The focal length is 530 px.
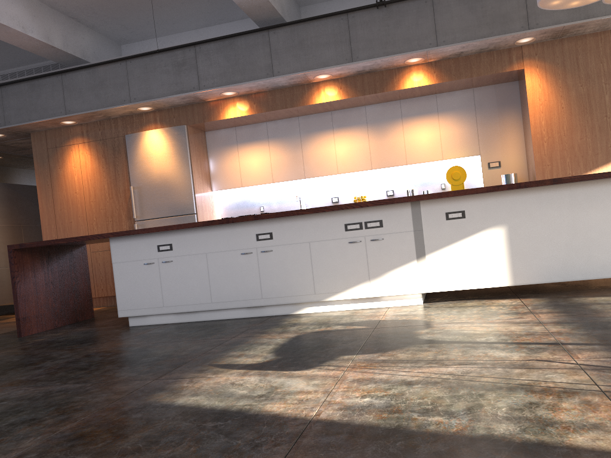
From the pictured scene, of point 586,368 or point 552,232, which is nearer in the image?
point 586,368

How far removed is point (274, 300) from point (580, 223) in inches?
108

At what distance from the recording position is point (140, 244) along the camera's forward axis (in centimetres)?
524

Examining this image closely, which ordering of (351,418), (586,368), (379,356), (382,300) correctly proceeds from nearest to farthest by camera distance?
1. (351,418)
2. (586,368)
3. (379,356)
4. (382,300)

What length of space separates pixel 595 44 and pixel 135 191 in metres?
6.22

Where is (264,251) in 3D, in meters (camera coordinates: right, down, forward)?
(-0.60, 0.11, 4.94)

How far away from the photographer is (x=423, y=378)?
244cm

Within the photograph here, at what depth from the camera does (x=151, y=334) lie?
465 centimetres

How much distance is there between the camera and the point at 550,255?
14.4 ft

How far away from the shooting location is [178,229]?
5.01 meters

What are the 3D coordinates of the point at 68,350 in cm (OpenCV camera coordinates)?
(-210, 90, 428)

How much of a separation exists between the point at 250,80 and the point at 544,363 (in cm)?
528

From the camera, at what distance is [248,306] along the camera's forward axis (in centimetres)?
501

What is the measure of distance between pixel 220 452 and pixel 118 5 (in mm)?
6732

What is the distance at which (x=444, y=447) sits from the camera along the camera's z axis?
1.67 m

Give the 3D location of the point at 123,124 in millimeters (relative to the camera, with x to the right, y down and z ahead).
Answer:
(-2944, -1671, 7592)

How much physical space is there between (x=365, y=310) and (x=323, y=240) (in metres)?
0.74

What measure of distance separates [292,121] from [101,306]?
12.8 ft

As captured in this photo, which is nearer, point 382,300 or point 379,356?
point 379,356

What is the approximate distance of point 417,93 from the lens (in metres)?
7.02

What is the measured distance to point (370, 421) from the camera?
6.45ft

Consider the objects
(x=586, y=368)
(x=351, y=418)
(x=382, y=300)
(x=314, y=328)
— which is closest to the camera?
(x=351, y=418)

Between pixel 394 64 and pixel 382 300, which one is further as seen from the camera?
pixel 394 64
